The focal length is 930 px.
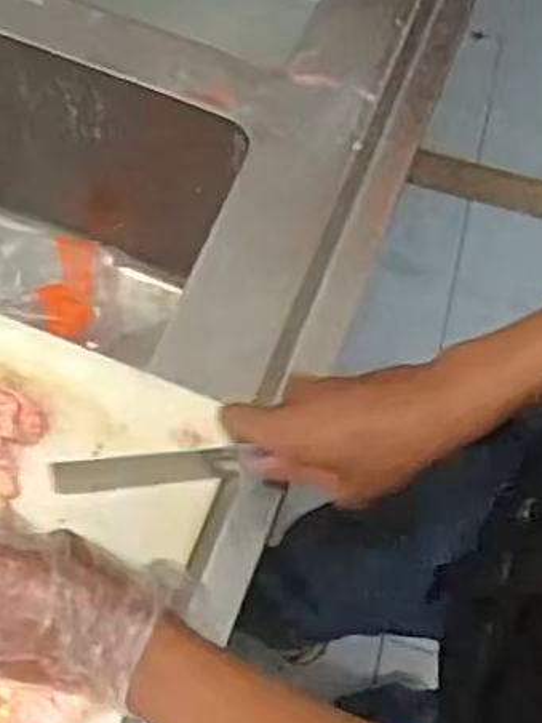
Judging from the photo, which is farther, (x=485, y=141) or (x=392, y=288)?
(x=485, y=141)

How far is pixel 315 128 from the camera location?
28.93 inches

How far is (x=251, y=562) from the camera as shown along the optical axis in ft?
1.931

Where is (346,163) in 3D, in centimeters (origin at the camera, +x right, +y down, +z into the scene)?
(5.7, -15.3, 72.9)

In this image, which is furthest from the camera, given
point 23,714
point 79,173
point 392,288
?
point 392,288

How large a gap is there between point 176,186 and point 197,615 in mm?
505

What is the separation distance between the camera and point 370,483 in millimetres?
528

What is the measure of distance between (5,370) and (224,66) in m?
0.315

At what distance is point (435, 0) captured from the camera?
0.793 m

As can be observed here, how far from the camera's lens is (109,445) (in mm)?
607

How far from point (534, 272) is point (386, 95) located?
971 millimetres

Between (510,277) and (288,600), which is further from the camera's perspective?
(510,277)

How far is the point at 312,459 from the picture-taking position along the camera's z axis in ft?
1.753

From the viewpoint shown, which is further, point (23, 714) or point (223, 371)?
point (223, 371)

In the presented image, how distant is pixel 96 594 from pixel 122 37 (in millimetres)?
471

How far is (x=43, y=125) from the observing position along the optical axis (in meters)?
0.889

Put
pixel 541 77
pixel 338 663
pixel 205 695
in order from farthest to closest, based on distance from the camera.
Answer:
pixel 541 77
pixel 338 663
pixel 205 695

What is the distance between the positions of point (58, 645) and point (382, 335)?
120.5cm

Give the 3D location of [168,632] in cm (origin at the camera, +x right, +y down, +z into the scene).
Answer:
(-5.2, 13.6, 47.0)

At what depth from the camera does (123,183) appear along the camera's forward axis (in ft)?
3.113

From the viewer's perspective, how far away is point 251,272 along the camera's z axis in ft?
2.306

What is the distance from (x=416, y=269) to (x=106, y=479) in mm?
1131

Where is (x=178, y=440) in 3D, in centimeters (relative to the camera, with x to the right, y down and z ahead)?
(-6.2, 5.2, 61.1)
